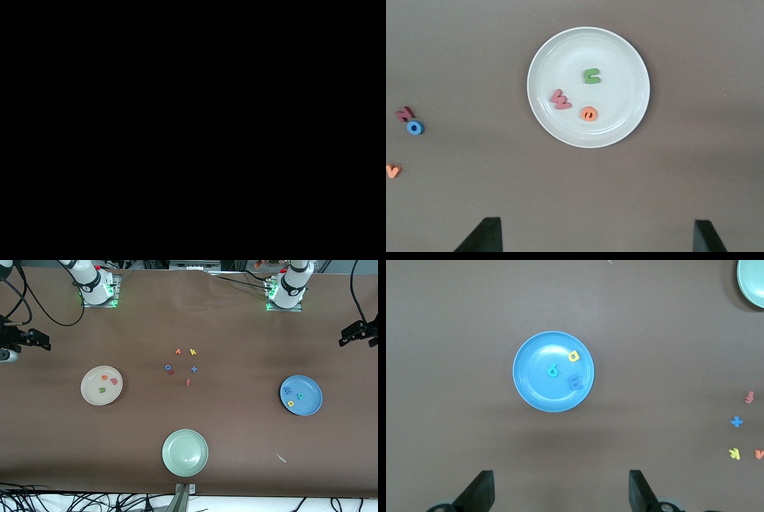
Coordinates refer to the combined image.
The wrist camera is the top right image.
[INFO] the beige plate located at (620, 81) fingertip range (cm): 39.0
